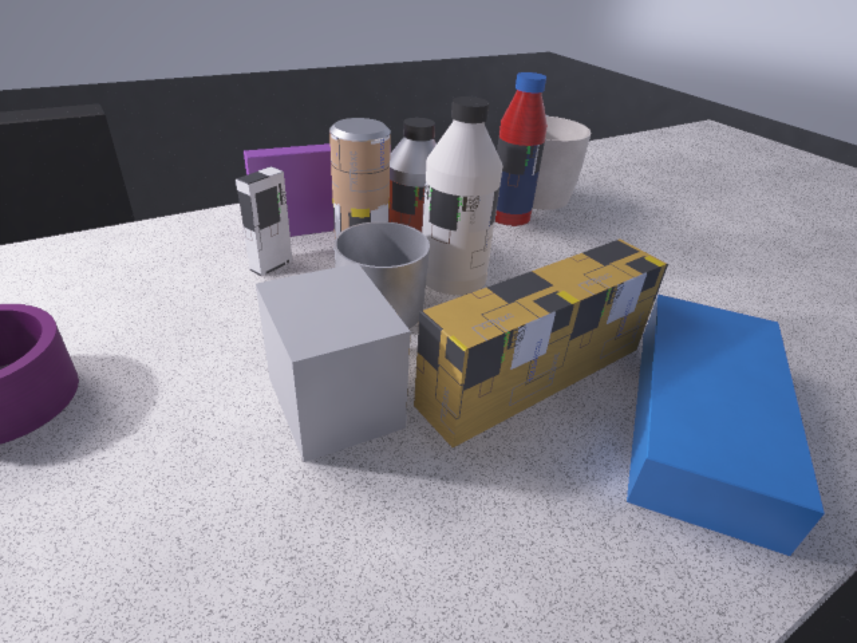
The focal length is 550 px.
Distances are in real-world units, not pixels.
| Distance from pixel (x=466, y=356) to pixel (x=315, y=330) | 9 centimeters |
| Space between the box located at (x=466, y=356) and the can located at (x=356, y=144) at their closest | 17 centimeters |
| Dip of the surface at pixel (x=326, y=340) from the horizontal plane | 0° |
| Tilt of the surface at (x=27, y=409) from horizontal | 90° |
